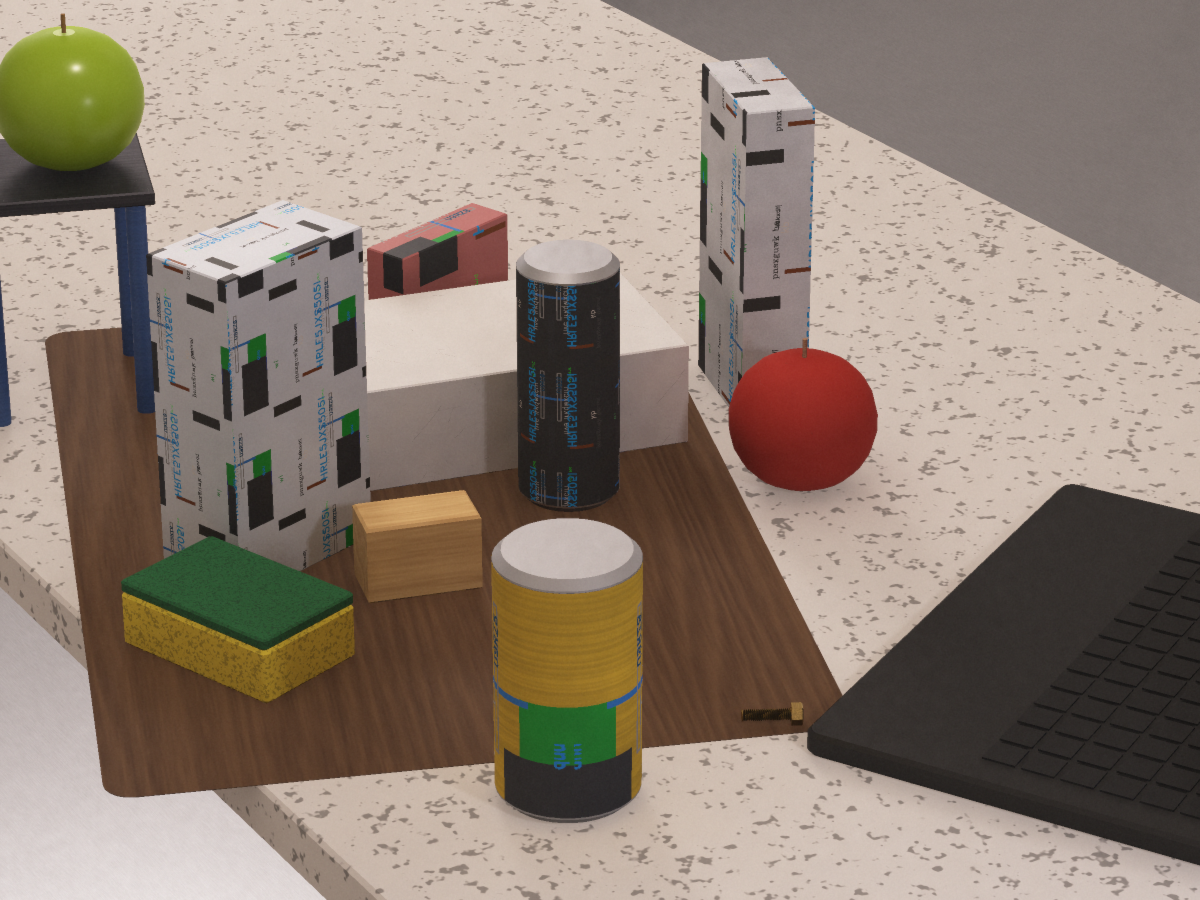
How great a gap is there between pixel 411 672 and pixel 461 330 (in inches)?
10.98

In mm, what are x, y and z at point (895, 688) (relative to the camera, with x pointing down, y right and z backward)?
(111, 138, -1696)

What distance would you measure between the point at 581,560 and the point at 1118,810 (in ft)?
0.858

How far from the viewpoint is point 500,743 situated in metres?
1.610

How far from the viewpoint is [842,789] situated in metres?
1.638

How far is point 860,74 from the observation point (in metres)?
4.582

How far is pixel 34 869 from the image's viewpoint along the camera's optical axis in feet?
9.525

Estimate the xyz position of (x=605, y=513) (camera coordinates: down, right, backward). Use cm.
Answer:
(3.3, 0.3, -188.6)

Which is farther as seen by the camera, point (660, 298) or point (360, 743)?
point (660, 298)

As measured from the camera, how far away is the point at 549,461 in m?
1.873

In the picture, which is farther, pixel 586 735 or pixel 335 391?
pixel 335 391

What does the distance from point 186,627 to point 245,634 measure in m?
0.040

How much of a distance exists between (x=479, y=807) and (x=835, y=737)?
167 mm

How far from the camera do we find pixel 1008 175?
4.268 metres

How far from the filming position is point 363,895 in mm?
1571

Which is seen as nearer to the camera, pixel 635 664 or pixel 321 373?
pixel 635 664

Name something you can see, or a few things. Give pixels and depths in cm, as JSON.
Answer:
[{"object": "box", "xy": [261, 384], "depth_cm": 176.4}, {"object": "sponge", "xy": [238, 618], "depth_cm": 171.0}]

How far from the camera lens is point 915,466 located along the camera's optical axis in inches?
76.27
